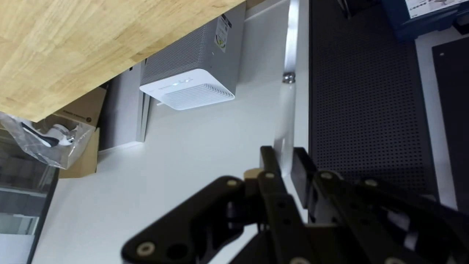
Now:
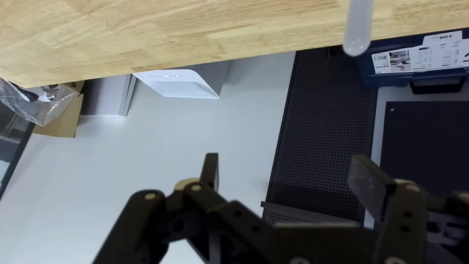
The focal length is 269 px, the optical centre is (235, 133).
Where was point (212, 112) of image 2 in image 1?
[231, 114]
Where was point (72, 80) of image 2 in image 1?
[76, 96]
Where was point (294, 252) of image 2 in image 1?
on the gripper
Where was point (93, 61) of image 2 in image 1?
[90, 60]
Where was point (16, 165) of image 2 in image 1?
[46, 216]
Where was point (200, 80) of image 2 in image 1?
[212, 79]
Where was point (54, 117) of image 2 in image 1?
[76, 158]
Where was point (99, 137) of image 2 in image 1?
[120, 169]
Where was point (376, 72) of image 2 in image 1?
[411, 15]
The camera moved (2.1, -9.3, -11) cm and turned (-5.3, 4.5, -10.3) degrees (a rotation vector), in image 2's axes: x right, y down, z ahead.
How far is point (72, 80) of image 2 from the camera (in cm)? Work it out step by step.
Same point in image 1: (76, 96)
Lens distortion: small
Corrected for the turn = (76, 96) rotated by (5.3, -4.5, 10.3) degrees = (54, 36)
Parallax in y = 36 − 80 = -44 px
Pixels from centre = 36 − 133 = -97 px
Depth = (focal length × move down − pixels from centre × move ahead) ÷ parallax = (269 × (-9.3) − (-97) × (-11)) ÷ (-44) = (-2501.7 − 1067) ÷ (-44) = -3568.7 ÷ (-44) = 81.1 cm
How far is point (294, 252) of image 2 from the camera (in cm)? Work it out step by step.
Same point in image 1: it moves with the camera, so can't triangulate
Depth ≈ 7.3 cm
